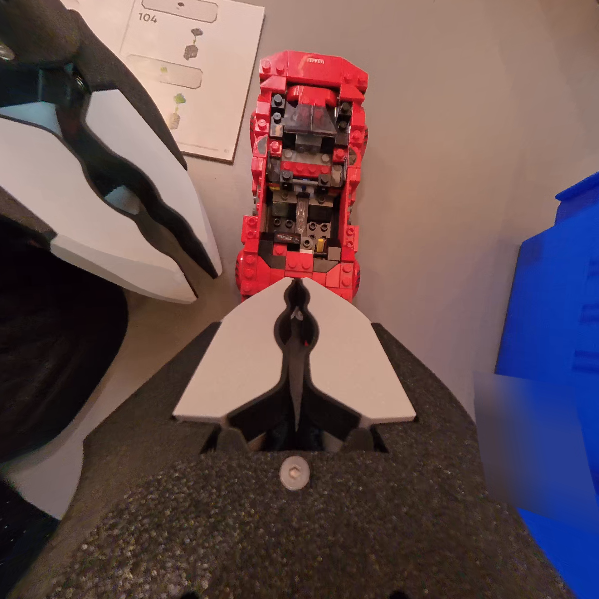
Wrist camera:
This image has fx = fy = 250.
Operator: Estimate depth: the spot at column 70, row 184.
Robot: 9.4 cm
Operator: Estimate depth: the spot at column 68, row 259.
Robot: 9.7 cm
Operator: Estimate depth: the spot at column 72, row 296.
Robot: 14.1 cm
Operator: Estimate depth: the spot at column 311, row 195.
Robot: 16.4 cm
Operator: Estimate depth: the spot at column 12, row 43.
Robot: 8.7 cm
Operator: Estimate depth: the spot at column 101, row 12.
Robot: 18.1 cm
